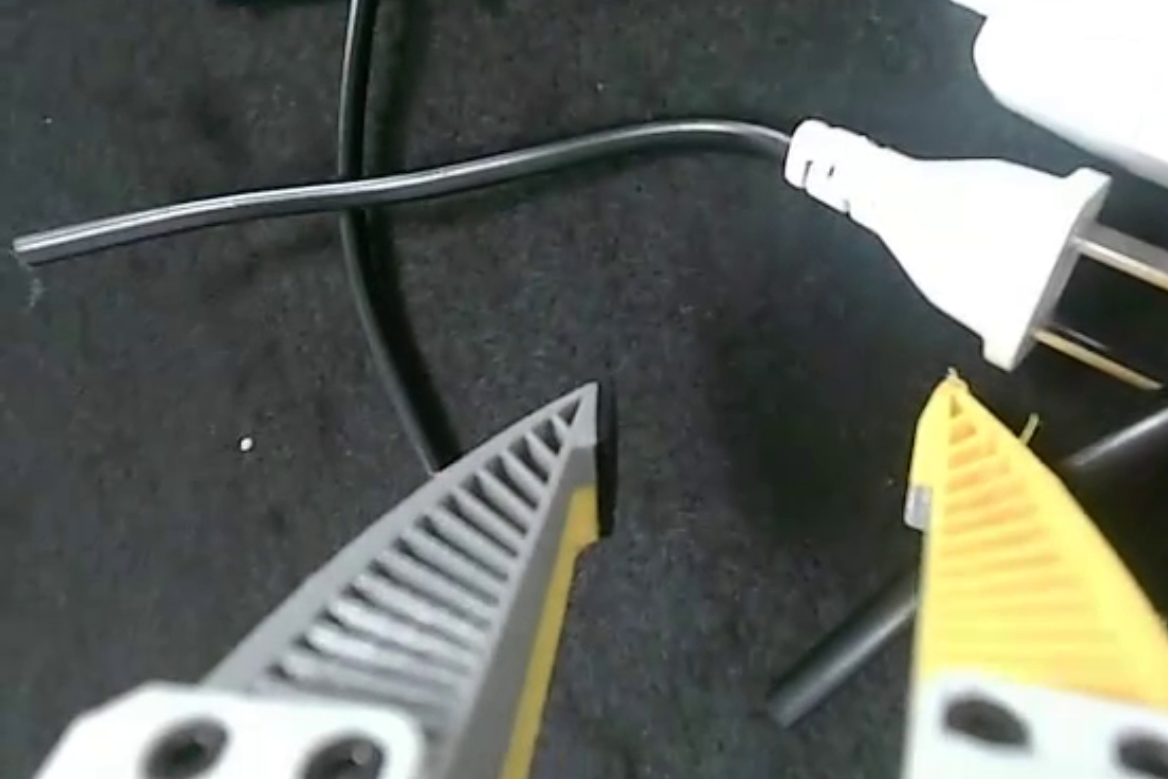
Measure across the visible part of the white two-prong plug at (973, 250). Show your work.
True size ≈ 2.0 cm
Opposite edges: (929, 302), (1043, 171)
Apparent size = √((1043 − 929)² + (302 − 171)²) = 174 px
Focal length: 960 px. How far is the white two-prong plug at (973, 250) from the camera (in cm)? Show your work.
Distance = focal length × true size / apparent size = 960 × 2.0 / 174 = 11.0 cm
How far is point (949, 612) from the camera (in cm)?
8.7
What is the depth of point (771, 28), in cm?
13.8
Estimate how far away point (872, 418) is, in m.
0.131
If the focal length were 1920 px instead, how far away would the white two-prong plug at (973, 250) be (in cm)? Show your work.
Distance = focal length × true size / apparent size = 1920 × 2.0 / 174 = 22.1 cm
